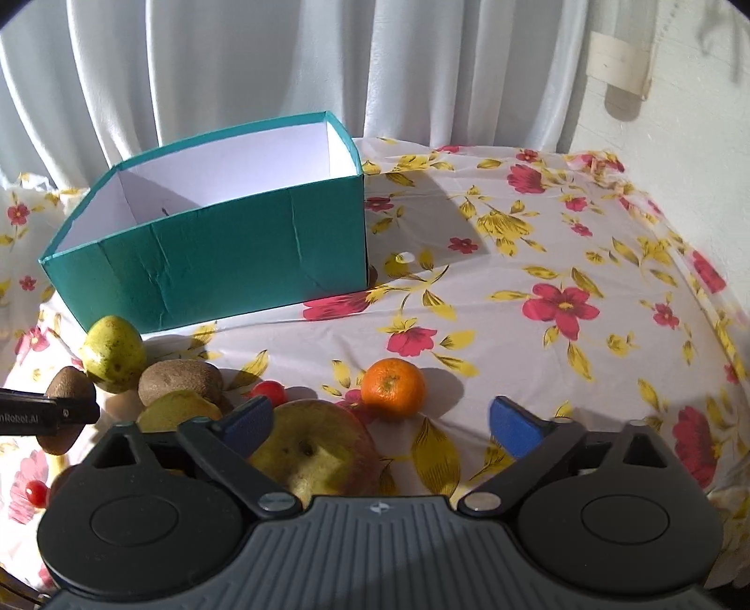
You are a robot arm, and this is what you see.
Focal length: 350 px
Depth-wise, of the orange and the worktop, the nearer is the orange.
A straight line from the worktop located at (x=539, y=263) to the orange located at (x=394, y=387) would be 0.230 metres long.
